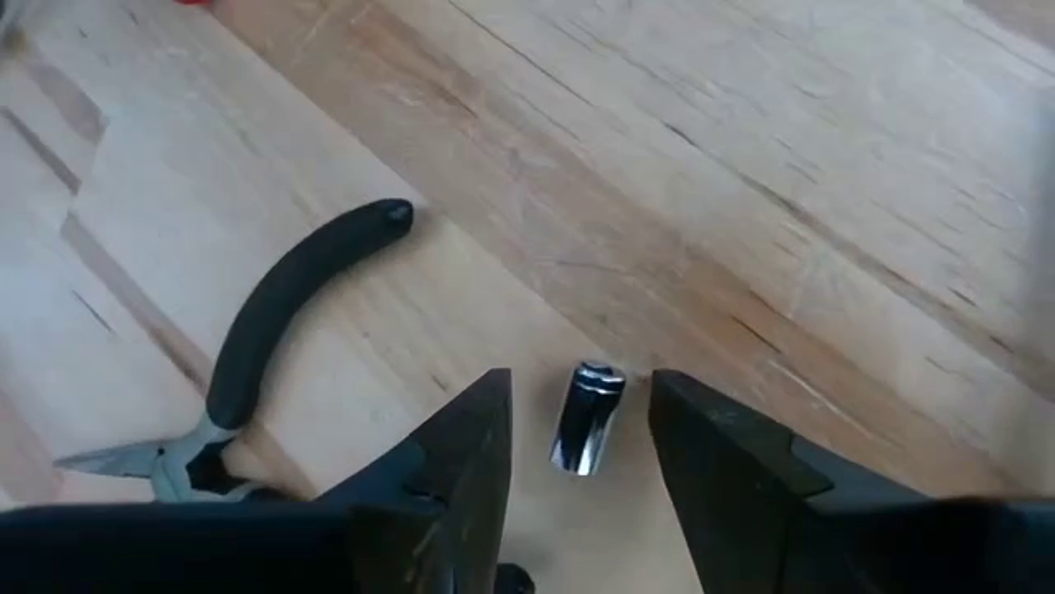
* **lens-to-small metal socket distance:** 4 in.
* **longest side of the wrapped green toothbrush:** Wrapped green toothbrush not visible.
